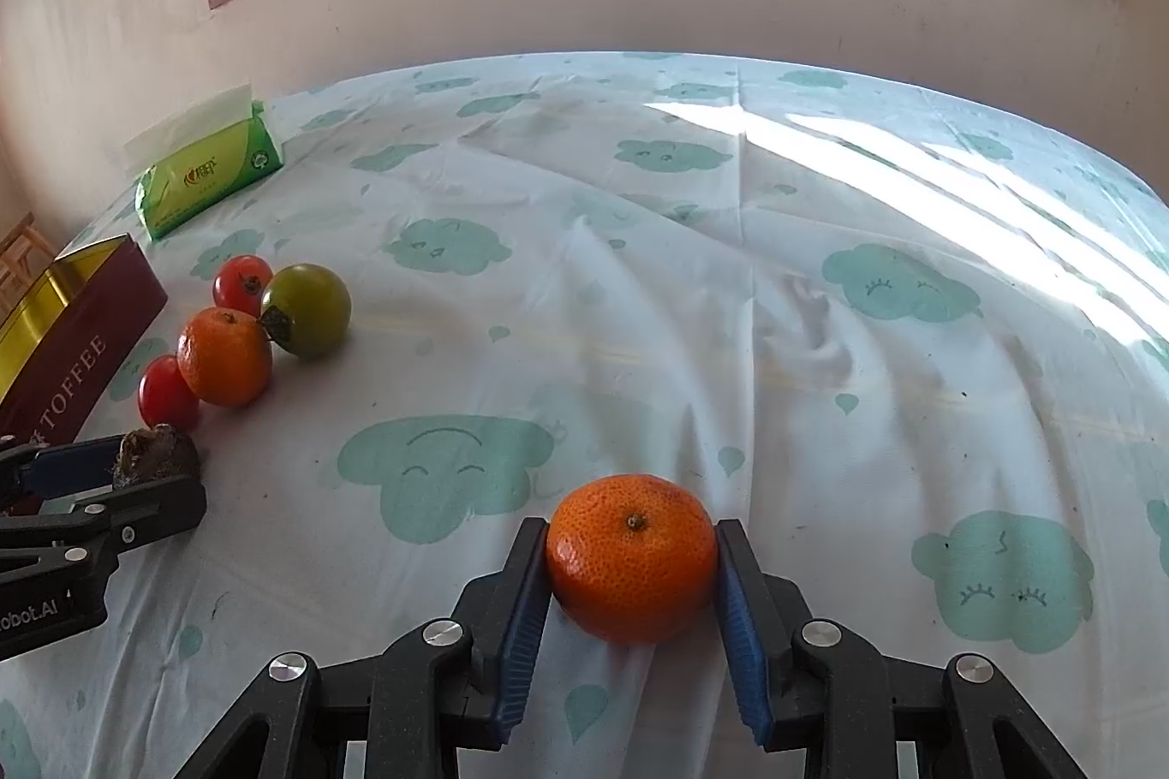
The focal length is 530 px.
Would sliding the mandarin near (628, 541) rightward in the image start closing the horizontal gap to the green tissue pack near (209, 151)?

no

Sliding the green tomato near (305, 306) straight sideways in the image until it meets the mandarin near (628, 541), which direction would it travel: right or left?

right

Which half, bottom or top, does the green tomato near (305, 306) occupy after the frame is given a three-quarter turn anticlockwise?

top

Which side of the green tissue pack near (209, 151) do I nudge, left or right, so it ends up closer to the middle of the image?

left

